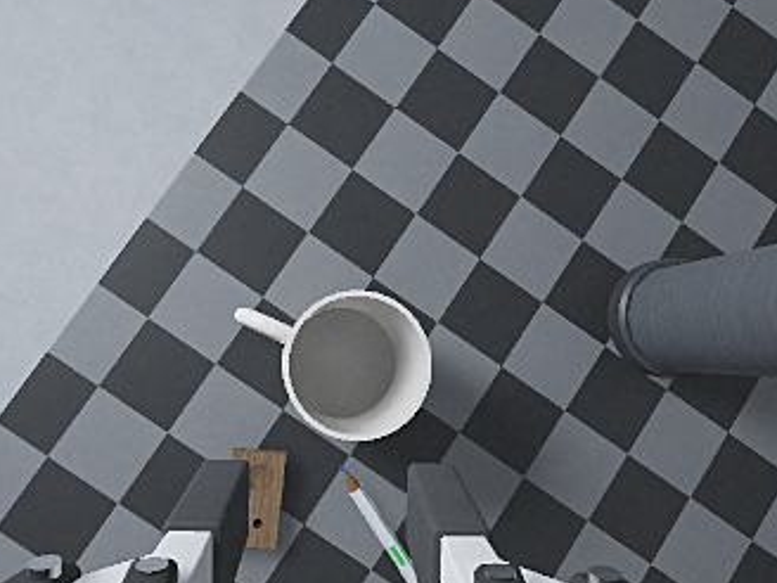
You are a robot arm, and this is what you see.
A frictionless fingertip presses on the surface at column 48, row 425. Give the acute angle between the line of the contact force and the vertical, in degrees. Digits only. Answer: 0
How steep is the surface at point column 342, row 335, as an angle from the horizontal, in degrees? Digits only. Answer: 0
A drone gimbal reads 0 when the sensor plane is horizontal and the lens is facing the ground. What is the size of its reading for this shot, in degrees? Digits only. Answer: 11
